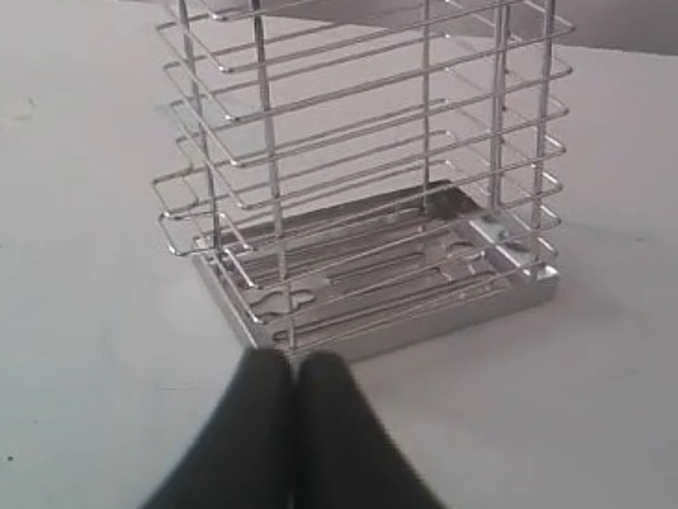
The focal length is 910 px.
### The spot at pixel (210,285) — depth? Report lengths in cm. Digits only.
44.4

### The spot at pixel (608,169) — depth? Report lengths in cm. Digits only.
53.4

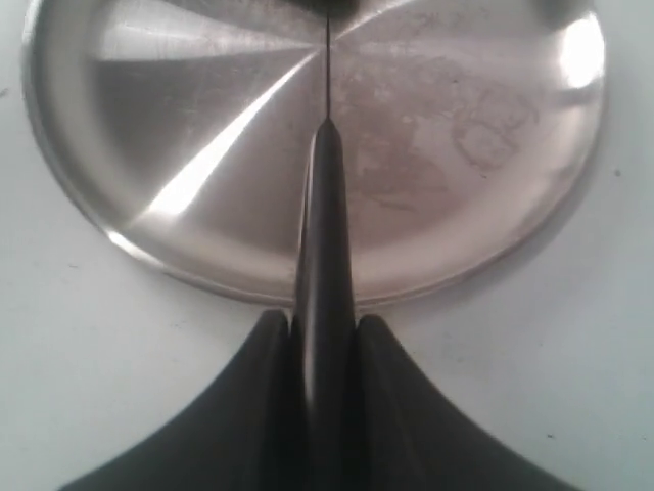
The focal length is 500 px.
### The spot at pixel (250,47) — depth? Report lengths in cm. Digits only.
24.9

### The spot at pixel (162,162) — depth? Report lengths in cm. Digits only.
22.5

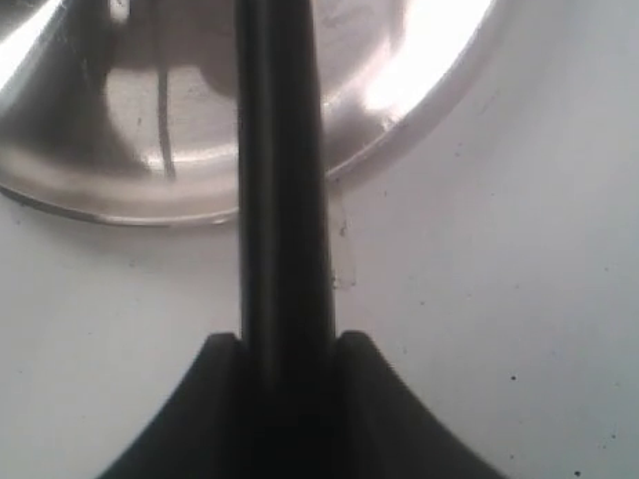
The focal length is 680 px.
### The spot at pixel (4,151) — depth? Report lengths in cm. Digits only.
24.1

### The spot at pixel (526,452) — depth? Report lengths in cm. Digits only.
25.7

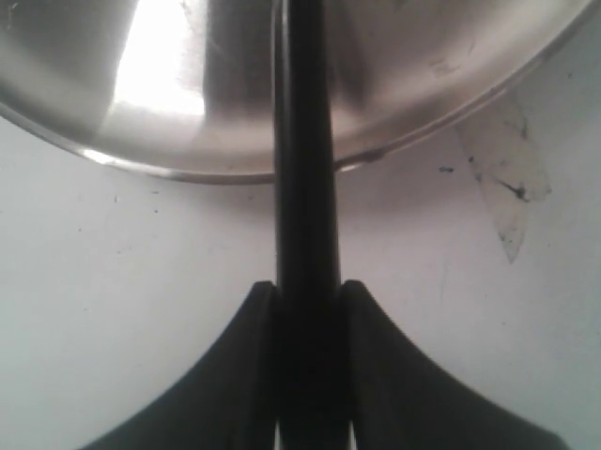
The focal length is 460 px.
### The spot at pixel (177,406) — depth? Report lengths in cm. Digits only.
7.3

### The spot at pixel (52,434) — depth? Report lengths in cm. Digits only.
17.3

